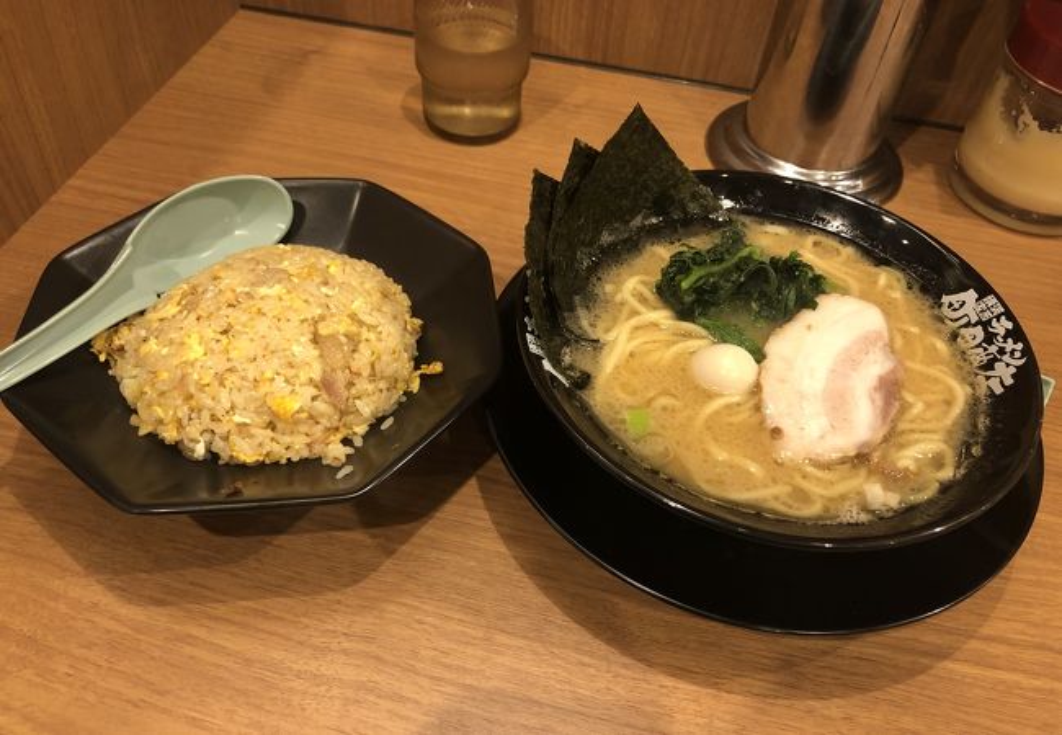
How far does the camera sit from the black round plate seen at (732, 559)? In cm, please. The black round plate seen at (732, 559) lies at roughly 46.3 centimetres from the camera.
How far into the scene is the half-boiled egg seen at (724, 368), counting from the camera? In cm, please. The camera is separated from the half-boiled egg seen at (724, 368) by 50.4 centimetres.
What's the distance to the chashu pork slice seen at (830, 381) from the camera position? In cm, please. The chashu pork slice seen at (830, 381) has a depth from the camera of 50.0 centimetres.
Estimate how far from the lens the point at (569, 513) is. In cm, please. The point at (569, 513) appears at a camera distance of 46.5 centimetres.
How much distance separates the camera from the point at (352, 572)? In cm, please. The estimated depth of the point at (352, 572) from the camera is 47.3 centimetres.
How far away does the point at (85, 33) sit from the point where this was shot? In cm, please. The depth at the point at (85, 33) is 61.8 centimetres.
